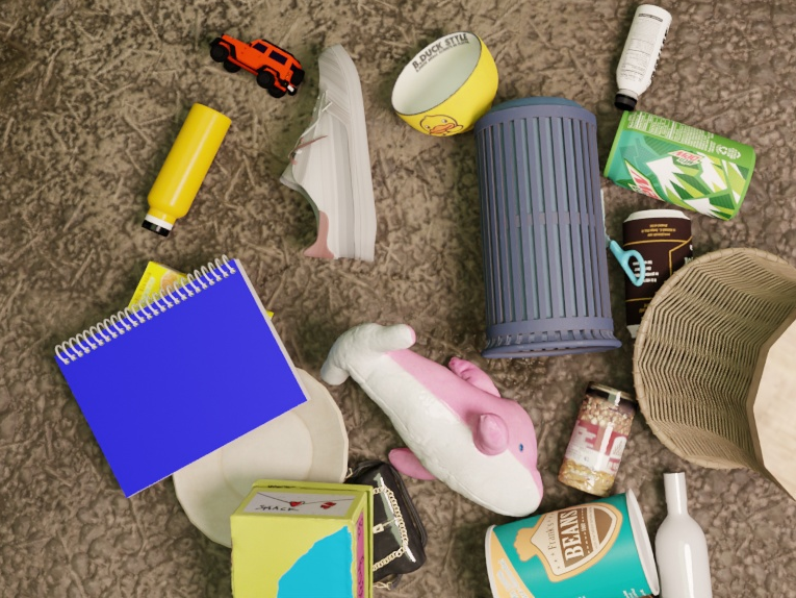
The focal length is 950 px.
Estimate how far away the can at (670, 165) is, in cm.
100.6
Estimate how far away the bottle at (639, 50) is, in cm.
104.6
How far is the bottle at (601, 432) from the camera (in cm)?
97.5
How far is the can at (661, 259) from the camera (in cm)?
99.3
